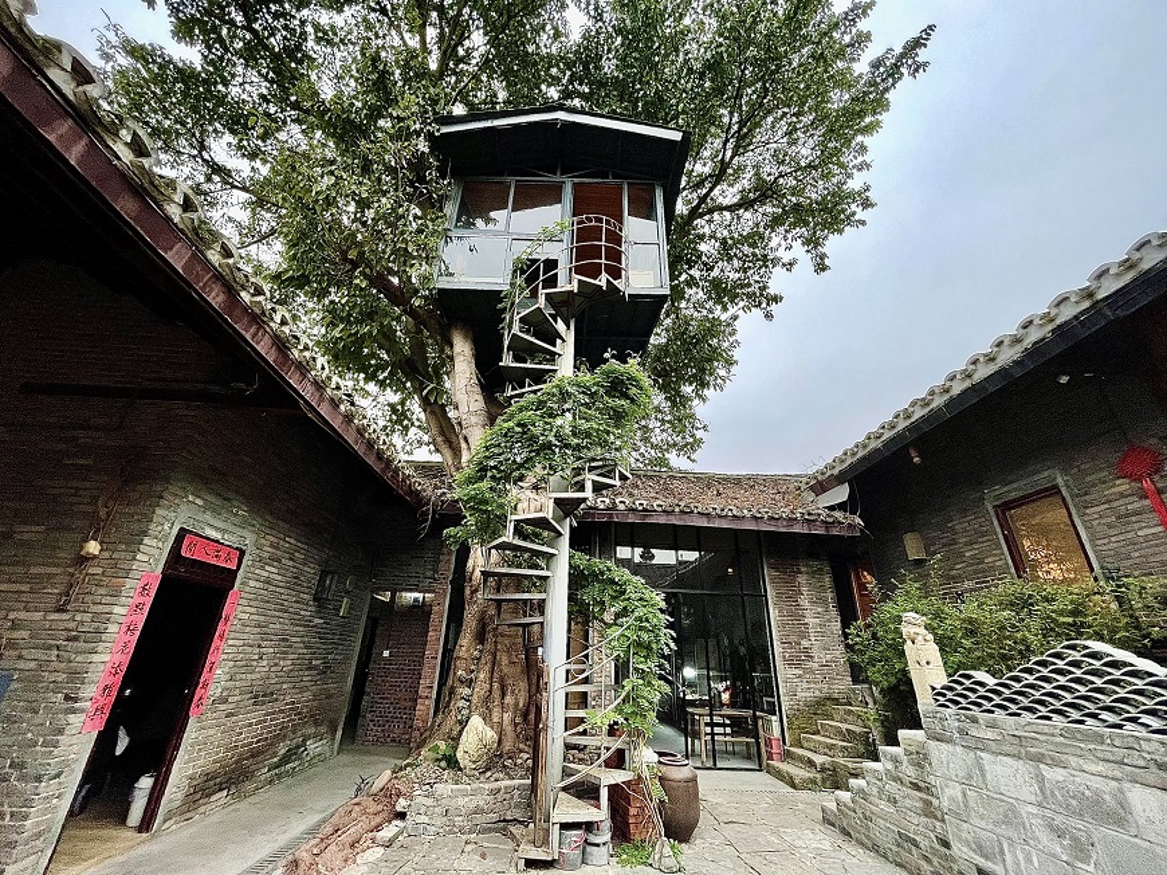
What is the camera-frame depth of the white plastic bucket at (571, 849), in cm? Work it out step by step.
Edge pixels: (572, 828), (569, 870)
Physical size across the line of sight ≈ 28.5 cm
Size in pixels = √((572 - 569)² + (870 - 828)²) = 42 px
Focal length ≈ 480 px
Distance from the camera = focal length · physical size / size in pixels = 480 · 28.5 / 42 = 325.7 cm
